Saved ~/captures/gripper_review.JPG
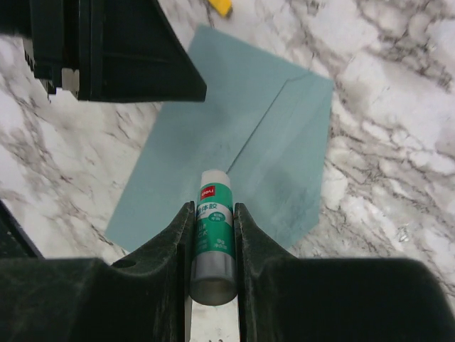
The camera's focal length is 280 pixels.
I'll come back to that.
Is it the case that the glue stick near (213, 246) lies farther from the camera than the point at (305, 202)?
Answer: No.
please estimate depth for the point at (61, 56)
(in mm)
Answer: About 117 mm.
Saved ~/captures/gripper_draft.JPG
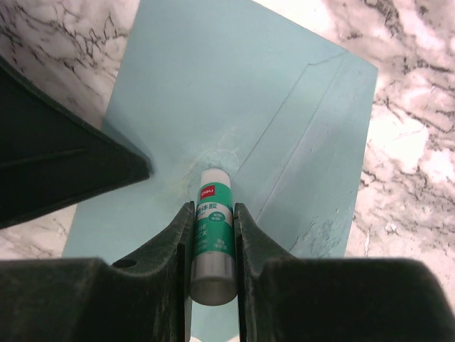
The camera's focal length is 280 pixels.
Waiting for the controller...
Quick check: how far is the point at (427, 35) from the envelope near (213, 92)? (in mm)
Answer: About 118 mm.
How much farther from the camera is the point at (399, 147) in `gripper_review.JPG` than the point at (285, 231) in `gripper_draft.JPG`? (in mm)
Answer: 37 mm.
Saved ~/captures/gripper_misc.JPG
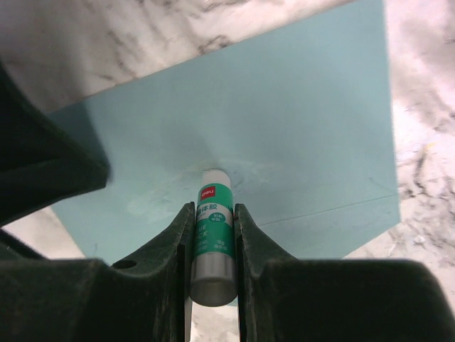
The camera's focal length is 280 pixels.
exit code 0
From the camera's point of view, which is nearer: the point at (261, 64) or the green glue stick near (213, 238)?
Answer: The green glue stick near (213, 238).
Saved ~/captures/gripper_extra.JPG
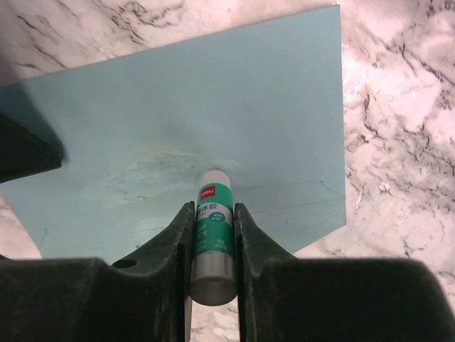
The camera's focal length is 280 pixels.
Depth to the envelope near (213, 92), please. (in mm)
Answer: About 152 mm.
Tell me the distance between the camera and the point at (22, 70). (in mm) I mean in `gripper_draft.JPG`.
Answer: About 155 mm.
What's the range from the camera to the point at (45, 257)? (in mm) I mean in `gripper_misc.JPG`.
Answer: About 208 mm.
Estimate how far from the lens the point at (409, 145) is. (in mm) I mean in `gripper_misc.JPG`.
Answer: About 156 mm.
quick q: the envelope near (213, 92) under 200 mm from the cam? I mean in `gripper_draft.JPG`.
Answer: Yes.
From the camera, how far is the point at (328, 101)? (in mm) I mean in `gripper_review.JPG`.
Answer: About 231 mm.
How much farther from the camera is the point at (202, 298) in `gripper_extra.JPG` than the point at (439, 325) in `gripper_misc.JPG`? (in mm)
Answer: 78 mm.
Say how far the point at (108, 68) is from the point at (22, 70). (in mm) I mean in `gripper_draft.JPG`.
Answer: About 49 mm.
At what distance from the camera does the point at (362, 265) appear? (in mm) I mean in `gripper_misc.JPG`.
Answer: About 33 mm.
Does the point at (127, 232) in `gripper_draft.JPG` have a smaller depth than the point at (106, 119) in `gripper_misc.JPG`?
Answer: No.
